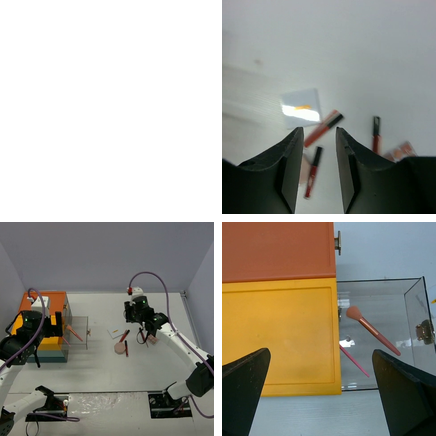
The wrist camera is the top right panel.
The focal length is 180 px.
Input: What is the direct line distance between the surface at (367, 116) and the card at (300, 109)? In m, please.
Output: 0.142 m
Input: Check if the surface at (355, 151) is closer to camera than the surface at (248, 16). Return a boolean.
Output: true
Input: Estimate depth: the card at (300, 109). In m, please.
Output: Close to 0.374 m.
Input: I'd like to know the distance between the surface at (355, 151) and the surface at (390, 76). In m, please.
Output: Roughly 0.338 m in a straight line.
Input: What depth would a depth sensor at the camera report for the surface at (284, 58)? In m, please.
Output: It's about 0.393 m away.
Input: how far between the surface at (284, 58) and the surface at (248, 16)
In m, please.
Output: Close to 0.142 m.
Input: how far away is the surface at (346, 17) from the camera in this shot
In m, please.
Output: Depth: 0.412 m.
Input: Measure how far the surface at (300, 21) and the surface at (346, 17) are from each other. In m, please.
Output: About 0.109 m.
